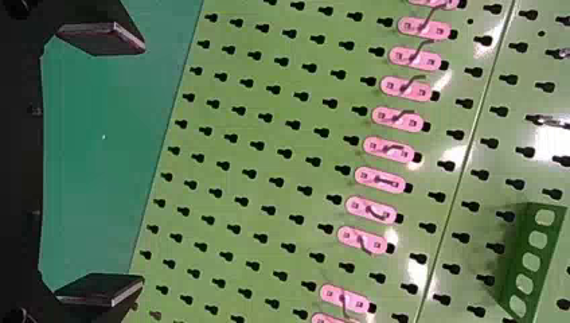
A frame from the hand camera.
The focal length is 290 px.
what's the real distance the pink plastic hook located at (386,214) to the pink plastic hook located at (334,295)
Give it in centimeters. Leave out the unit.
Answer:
16.6
